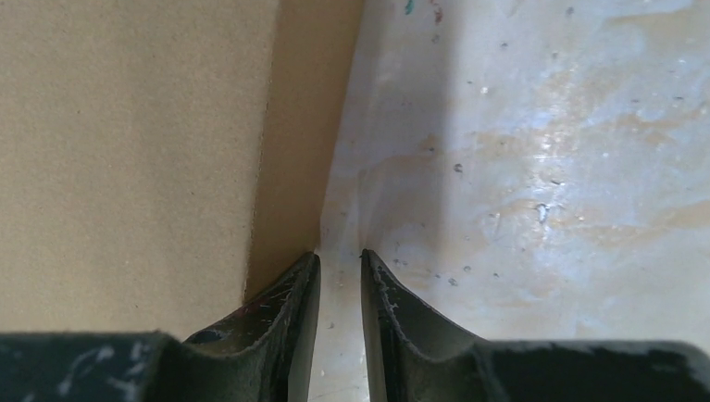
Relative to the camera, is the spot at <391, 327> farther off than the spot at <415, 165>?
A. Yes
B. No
B
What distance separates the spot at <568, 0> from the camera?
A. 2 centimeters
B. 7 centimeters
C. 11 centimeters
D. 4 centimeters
C
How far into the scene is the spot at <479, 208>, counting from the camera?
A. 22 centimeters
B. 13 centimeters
B
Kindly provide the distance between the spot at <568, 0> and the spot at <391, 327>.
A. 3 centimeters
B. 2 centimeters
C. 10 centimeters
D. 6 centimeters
C
